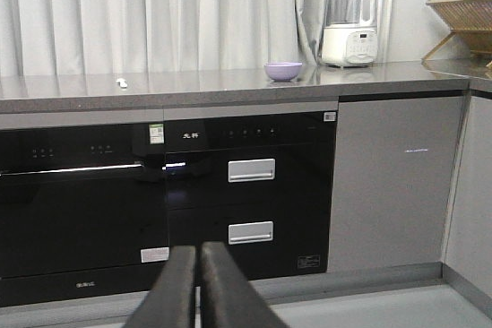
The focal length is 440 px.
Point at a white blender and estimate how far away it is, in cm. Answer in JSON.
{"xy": [349, 21], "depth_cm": 191.4}
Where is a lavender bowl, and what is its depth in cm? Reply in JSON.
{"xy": [284, 72], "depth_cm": 149.7}
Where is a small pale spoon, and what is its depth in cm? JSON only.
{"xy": [122, 81], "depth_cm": 158.5}
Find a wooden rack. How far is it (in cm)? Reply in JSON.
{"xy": [461, 25], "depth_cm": 195.9}
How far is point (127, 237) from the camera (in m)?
1.50
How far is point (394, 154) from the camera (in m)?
1.56
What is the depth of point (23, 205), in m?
1.40
